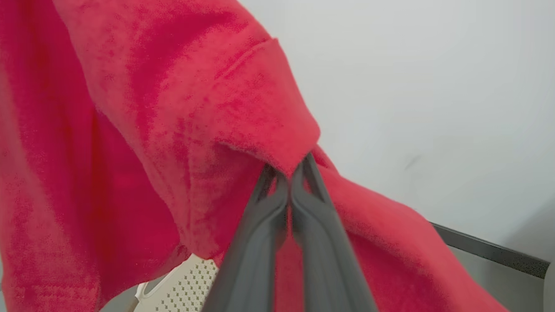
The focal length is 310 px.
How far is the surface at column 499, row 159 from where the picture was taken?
about 47 centimeters
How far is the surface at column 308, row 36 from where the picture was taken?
about 55 centimeters
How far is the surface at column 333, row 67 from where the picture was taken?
about 56 centimeters
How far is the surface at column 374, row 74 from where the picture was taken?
about 52 centimeters
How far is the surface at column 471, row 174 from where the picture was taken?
about 51 centimeters
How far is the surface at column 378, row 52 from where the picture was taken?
about 49 centimeters
